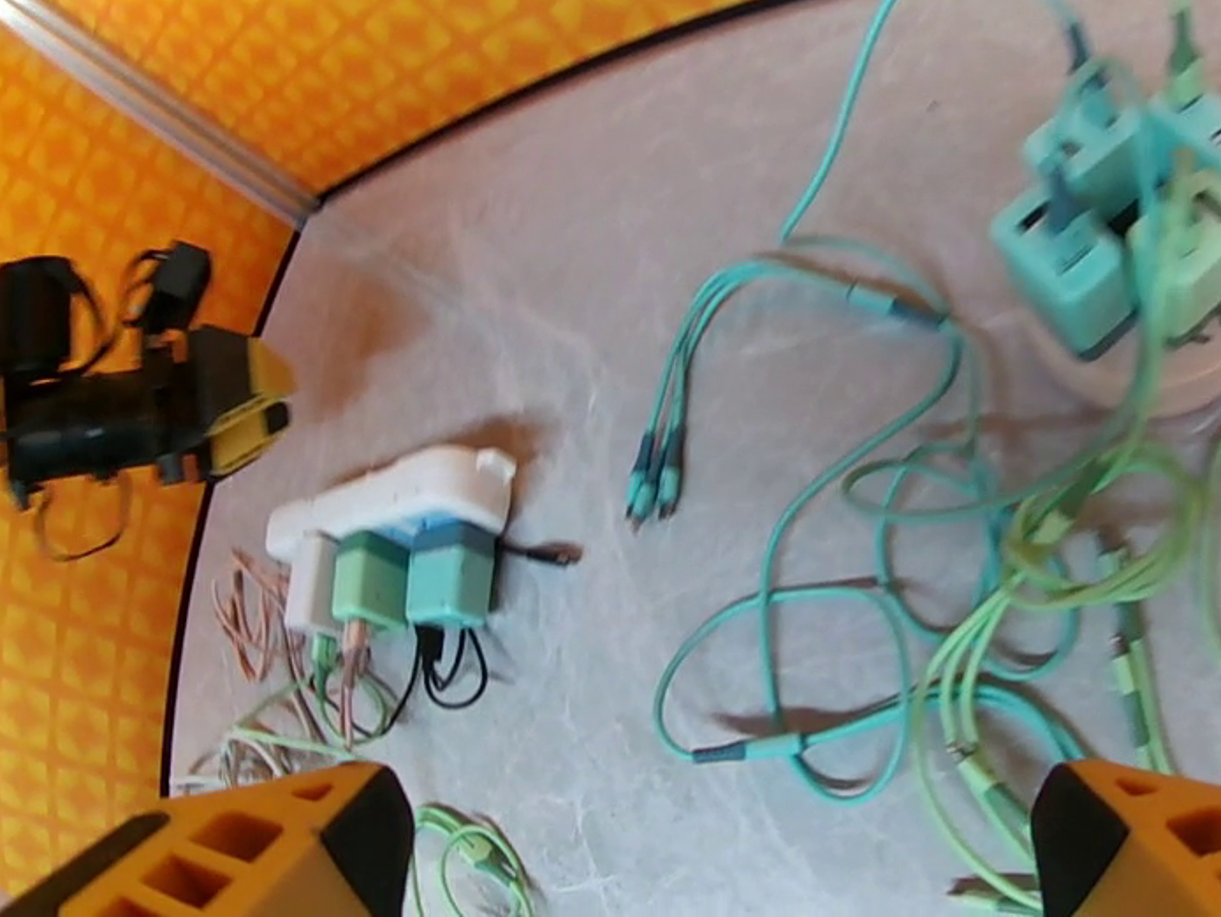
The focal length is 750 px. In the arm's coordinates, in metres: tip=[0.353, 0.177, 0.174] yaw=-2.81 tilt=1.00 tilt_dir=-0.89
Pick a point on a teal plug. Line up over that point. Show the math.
Teal plug: at (454, 574)
Where the gripper would land: (954, 753)
Gap right in the picture ≈ -0.212 m
Gap up in the picture ≈ 0.078 m
Picture right, in the arm's axes = (cos(yaw), sin(yaw)) = (cos(-2.81), sin(-2.81)) = (-0.946, -0.326)
Picture up, in the arm's axes = (-sin(yaw), cos(yaw)) = (0.326, -0.946)
Move = gap right × picture right + gap up × picture up = -0.212 × (-0.946, -0.326) + 0.078 × (0.326, -0.946) = (0.226, -0.005) m
New position = tip + move = (0.353, 0.177) + (0.226, -0.005) = (0.579, 0.172) m
Length of the move = √(0.226² + (-0.005)²) = 0.226 m
Lined up before moving (within 0.02 m)? 0.226 ≥ 0.02, so no
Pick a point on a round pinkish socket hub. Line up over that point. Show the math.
Round pinkish socket hub: at (1207, 361)
Where the gripper would land: (954, 753)
Gap right in the picture ≈ 0.102 m
Gap up in the picture ≈ 0.108 m
Picture right, in the arm's axes = (cos(yaw), sin(yaw)) = (cos(-2.81), sin(-2.81)) = (-0.946, -0.326)
Picture up, in the arm's axes = (-sin(yaw), cos(yaw)) = (0.326, -0.946)
Move = gap right × picture right + gap up × picture up = 0.102 × (-0.946, -0.326) + 0.108 × (0.326, -0.946) = (-0.061, -0.135) m
New position = tip + move = (0.353, 0.177) + (-0.061, -0.135) = (0.292, 0.042) m
Length of the move = √((-0.061)² + (-0.135)²) = 0.148 m
Lined up before moving (within 0.02 m)? 0.148 ≥ 0.02, so no
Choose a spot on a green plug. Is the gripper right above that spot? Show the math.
Green plug: at (370, 579)
Where the gripper would land: (954, 753)
Gap right in the picture ≈ -0.274 m
Gap up in the picture ≈ 0.077 m
Picture right, in the arm's axes = (cos(yaw), sin(yaw)) = (cos(-2.81), sin(-2.81)) = (-0.946, -0.326)
Picture up, in the arm's axes = (-sin(yaw), cos(yaw)) = (0.326, -0.946)
Move = gap right × picture right + gap up × picture up = -0.274 × (-0.946, -0.326) + 0.077 × (0.326, -0.946) = (0.284, 0.016) m
New position = tip + move = (0.353, 0.177) + (0.284, 0.016) = (0.637, 0.193) m
Length of the move = √(0.284² + 0.016²) = 0.284 m
Lined up (within 0.02 m)? 0.284 ≥ 0.02, so no
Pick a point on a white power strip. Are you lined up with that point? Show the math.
White power strip: at (403, 497)
Where the gripper would land: (954, 753)
Gap right in the picture ≈ -0.235 m
Gap up in the picture ≈ 0.113 m
Picture right, in the arm's axes = (cos(yaw), sin(yaw)) = (cos(-2.81), sin(-2.81)) = (-0.946, -0.326)
Picture up, in the arm's axes = (-sin(yaw), cos(yaw)) = (0.326, -0.946)
Move = gap right × picture right + gap up × picture up = -0.235 × (-0.946, -0.326) + 0.113 × (0.326, -0.946) = (0.259, -0.030) m
New position = tip + move = (0.353, 0.177) + (0.259, -0.030) = (0.612, 0.147) m
Length of the move = √(0.259² + (-0.030)²) = 0.261 m
Lined up (within 0.02 m)? 0.261 ≥ 0.02, so no
